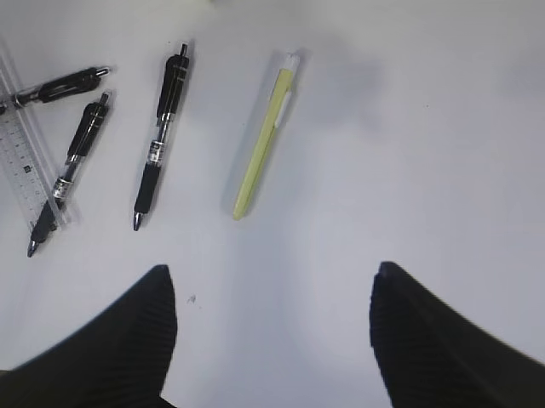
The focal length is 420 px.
**Question:** I need to know whether the ruler located at column 25, row 165 is less than 100 mm from the hand's fingertips. Return a boolean.
**Answer:** False

**Question:** What's the lateral misalignment of the yellow pen located at column 281, row 95 relative to the jaws? (in mm) A rough figure will do.
**Answer:** Something like 12 mm right.

**Question:** What's the approach-axis offset to the yellow pen located at column 281, row 95 from the fingertips? (in mm) A rough figure will do.
**Answer:** Approximately 199 mm.

